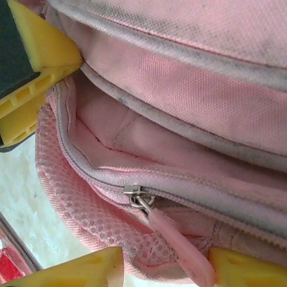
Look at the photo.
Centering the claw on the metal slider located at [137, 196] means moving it 1.0 centimeters to the left and 2.1 centimeters up.
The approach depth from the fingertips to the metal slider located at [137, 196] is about 1.0 centimeters.
